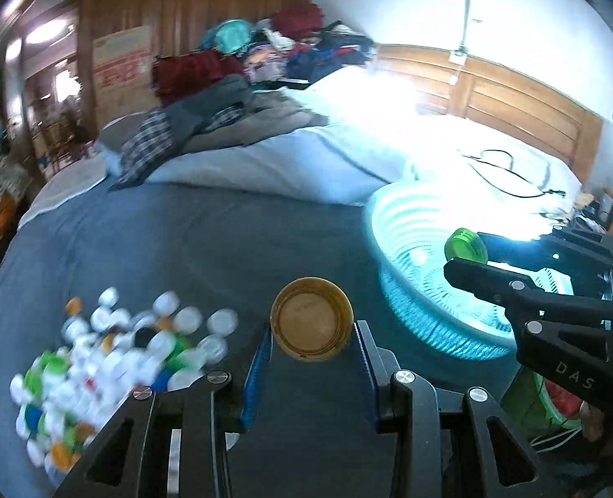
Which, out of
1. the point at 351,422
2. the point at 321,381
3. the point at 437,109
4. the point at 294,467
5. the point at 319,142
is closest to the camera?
the point at 294,467

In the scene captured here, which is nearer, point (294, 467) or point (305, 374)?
point (294, 467)

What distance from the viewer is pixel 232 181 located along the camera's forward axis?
1.902 feet

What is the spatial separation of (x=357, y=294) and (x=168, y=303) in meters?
0.27

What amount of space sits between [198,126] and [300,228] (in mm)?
525

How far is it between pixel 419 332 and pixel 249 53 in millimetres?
1866

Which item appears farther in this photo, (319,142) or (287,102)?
(287,102)

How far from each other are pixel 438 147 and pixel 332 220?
0.38 m

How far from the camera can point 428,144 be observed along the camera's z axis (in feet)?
1.94

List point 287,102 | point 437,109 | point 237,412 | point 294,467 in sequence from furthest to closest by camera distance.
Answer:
point 437,109 > point 287,102 > point 294,467 > point 237,412

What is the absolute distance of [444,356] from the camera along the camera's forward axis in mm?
273

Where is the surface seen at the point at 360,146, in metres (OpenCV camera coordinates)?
(0.135, -0.262, 0.601)

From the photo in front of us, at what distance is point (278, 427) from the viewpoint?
0.661 ft

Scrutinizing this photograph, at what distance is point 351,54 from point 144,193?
1.50m

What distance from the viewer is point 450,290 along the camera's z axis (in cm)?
36.4

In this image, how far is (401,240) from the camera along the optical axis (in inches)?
16.68

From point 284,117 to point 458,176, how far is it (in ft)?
1.87

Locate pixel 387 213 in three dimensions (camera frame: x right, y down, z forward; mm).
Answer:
(129, -58, 392)

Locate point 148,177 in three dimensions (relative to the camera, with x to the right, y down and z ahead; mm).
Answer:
(-455, -213, 619)

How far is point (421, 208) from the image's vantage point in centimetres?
42.8

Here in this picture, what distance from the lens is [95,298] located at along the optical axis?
0.30m

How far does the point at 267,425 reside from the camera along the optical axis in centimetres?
20.2

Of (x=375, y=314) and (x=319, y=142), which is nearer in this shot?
(x=375, y=314)
